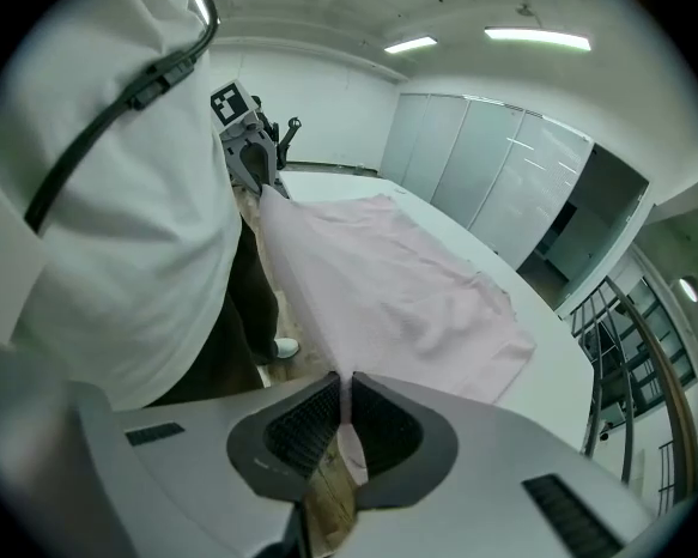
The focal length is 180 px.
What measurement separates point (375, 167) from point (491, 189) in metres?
3.316

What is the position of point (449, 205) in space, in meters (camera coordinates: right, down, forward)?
(1.977, -1.468, 3.163)

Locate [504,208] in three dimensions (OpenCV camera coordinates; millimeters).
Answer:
(2441, -1128, 2222)

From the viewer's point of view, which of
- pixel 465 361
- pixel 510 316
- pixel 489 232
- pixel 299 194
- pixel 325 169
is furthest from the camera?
pixel 325 169

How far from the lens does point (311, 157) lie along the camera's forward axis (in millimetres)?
4091

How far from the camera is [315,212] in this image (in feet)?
1.432

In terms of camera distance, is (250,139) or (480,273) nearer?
(250,139)

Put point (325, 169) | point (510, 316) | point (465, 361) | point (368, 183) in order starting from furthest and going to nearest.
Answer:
point (325, 169) > point (368, 183) > point (510, 316) > point (465, 361)

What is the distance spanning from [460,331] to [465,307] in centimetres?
6.0

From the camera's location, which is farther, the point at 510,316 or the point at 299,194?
the point at 299,194

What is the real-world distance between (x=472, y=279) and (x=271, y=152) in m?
0.472

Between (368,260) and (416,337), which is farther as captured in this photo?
(368,260)

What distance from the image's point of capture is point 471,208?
2.772 meters

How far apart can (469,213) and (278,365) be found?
3.627 m

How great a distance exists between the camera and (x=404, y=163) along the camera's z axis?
13.035 feet

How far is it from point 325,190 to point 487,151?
3348mm

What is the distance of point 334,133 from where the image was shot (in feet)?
12.551

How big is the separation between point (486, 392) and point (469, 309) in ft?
0.481

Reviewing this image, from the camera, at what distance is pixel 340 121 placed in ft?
11.980

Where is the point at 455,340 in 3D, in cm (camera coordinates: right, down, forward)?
(16.6, 9.5, 24.6)

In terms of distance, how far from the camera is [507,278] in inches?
16.10

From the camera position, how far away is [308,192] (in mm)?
597

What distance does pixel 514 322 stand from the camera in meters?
0.292
